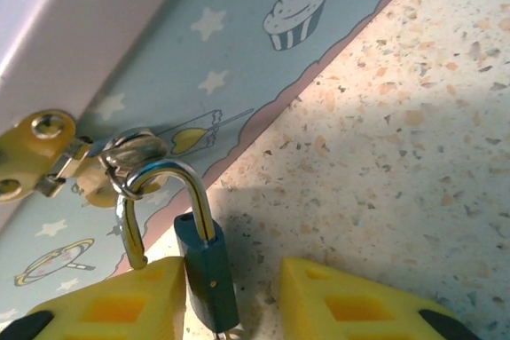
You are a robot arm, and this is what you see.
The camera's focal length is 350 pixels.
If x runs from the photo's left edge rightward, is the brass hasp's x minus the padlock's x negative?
yes
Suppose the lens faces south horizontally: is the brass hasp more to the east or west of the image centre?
east
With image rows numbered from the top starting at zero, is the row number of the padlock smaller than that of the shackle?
no
